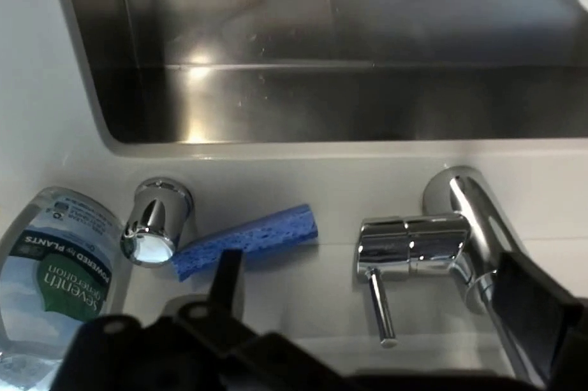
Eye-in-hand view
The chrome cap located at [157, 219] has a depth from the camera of 35 cm.
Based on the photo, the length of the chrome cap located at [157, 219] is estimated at 7 cm.
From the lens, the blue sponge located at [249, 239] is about 34 cm away.
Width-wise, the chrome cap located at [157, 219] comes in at 4 cm.
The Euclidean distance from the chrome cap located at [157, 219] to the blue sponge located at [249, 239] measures 7 cm.
